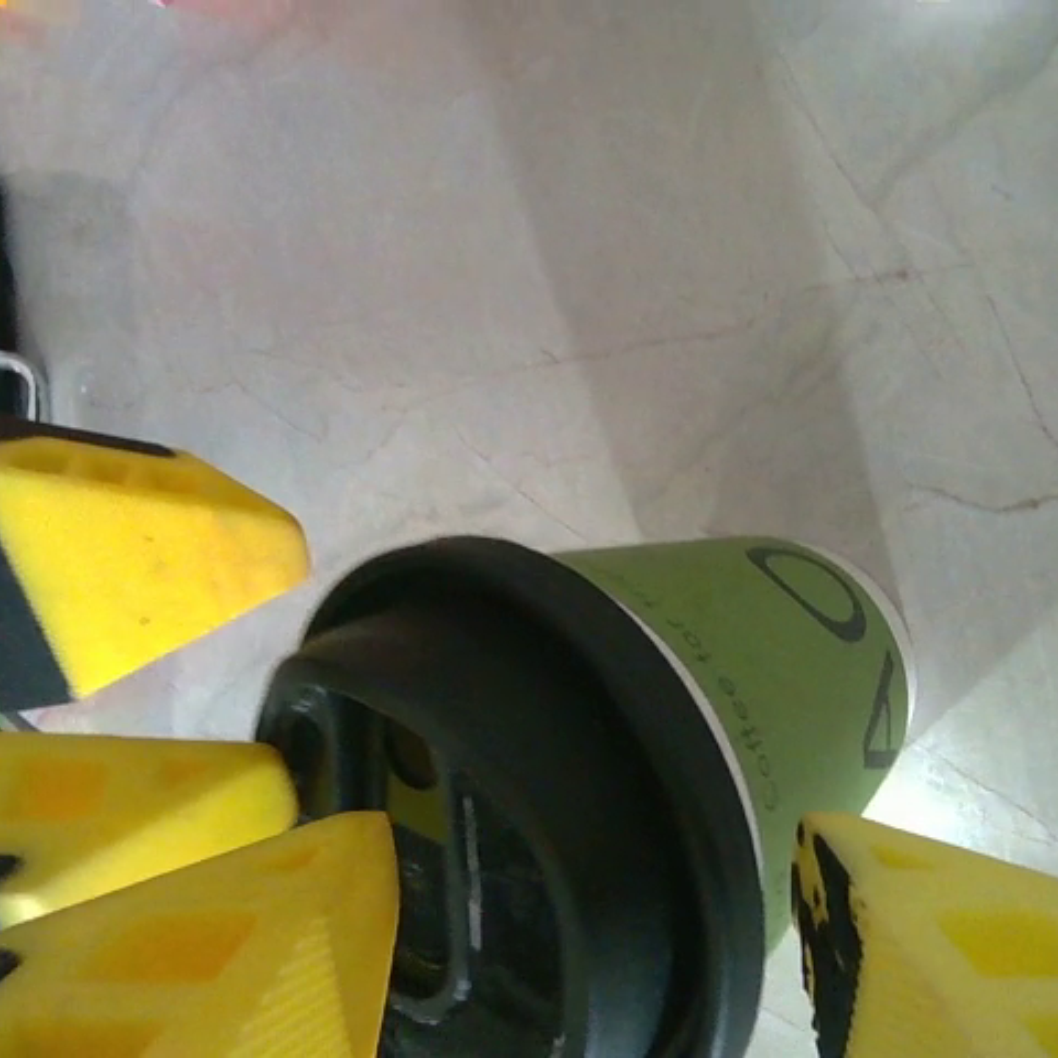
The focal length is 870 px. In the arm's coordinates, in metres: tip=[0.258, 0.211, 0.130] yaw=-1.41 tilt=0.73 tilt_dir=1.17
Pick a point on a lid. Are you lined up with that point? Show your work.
Lid: pixel (545, 750)
Going straight down, the gripper lands at: (592, 858)
Error right in the picture ≈ -0.007 m
Error up in the picture ≈ 0.010 m
Picture right, in the arm's axes = (cos(yaw), sin(yaw)) = (cos(-1.41), sin(-1.41)) = (0.160, -0.987)
Picture up, in the arm's axes = (-sin(yaw), cos(yaw)) = (0.987, 0.160)
Move = error right × picture right + error up × picture up = -0.007 × (0.160, -0.987) + 0.010 × (0.987, 0.160) = (0.009, 0.009) m
Goal = tip + move = (0.258, 0.211) + (0.009, 0.009) = (0.267, 0.220) m
Length of the move = √(0.009² + 0.009²) = 0.013 m
Lined up (within 0.02 m)? 0.013 < 0.02, so yes
